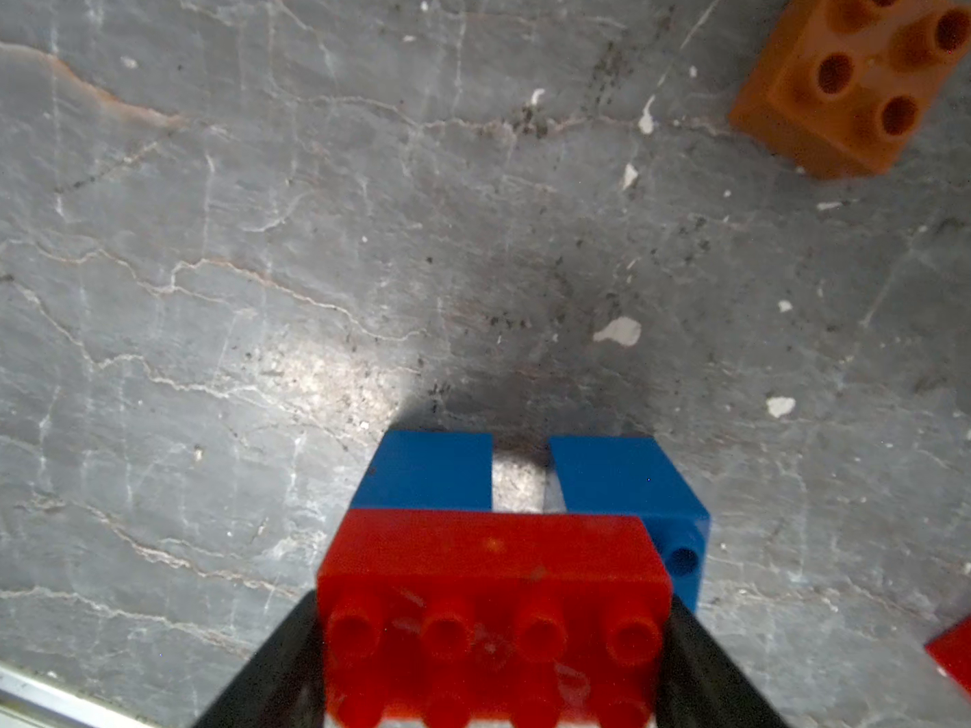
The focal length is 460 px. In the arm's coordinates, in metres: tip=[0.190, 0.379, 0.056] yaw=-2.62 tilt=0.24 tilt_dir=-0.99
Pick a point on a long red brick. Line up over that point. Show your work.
Long red brick: at (491, 559)
Spot straight below the gripper: (498, 613)
Offset right in the picture ≈ -0.001 m
Offset up in the picture ≈ 0.018 m
Picture right, in the arm's axes = (cos(yaw), sin(yaw)) = (cos(-2.62), sin(-2.62)) = (-0.867, -0.498)
Picture up, in the arm's axes = (-sin(yaw), cos(yaw)) = (0.498, -0.867)
Move = offset right × picture right + offset up × picture up = -0.001 × (-0.867, -0.498) + 0.018 × (0.498, -0.867) = (0.010, -0.015) m
New position = tip + move = (0.190, 0.379) + (0.010, -0.015) = (0.200, 0.364) m
Distance to move = √(0.010² + (-0.015)²) = 0.018 m
Lined up before the move (within 0.02 m)? 0.018 < 0.02, so yes
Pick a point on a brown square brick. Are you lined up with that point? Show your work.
Brown square brick: at (859, 59)
Spot straight below the gripper: (498, 613)
Offset right in the picture ≈ 0.072 m
Offset up in the picture ≈ 0.104 m
Picture right, in the arm's axes = (cos(yaw), sin(yaw)) = (cos(-2.62), sin(-2.62)) = (-0.867, -0.498)
Picture up, in the arm's axes = (-sin(yaw), cos(yaw)) = (0.498, -0.867)
Move = offset right × picture right + offset up × picture up = 0.072 × (-0.867, -0.498) + 0.104 × (0.498, -0.867) = (-0.011, -0.126) m
New position = tip + move = (0.190, 0.379) + (-0.011, -0.126) = (0.179, 0.253) m
Distance to move = √((-0.011)² + (-0.126)²) = 0.126 m
Lined up (within 0.02 m)? 0.126 ≥ 0.02, so no
